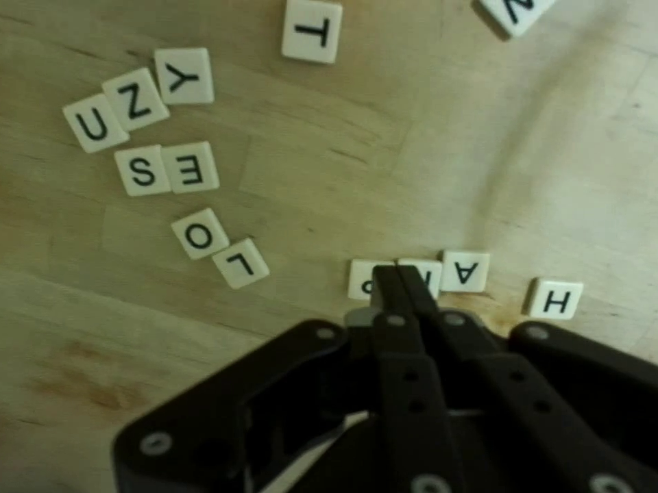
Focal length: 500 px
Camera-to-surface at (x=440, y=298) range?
23 cm

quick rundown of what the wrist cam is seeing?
A pale wooden surface with white letter tiles scattered over it, some touching in small groups and some on their own. The black gripper comes in from the bottom and partly covers a few of the tiles.

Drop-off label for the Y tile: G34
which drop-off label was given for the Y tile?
G34

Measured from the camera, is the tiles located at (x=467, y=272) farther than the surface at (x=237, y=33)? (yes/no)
yes

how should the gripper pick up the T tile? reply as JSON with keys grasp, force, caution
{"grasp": "pinch from above on two opposite edges", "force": "light", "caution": "tile is thin and flat, so keep the fingertips from pressing hard into the table"}

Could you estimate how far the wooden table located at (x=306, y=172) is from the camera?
20 cm

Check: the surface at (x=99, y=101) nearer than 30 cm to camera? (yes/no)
yes

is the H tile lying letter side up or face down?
It's lying letter side up.

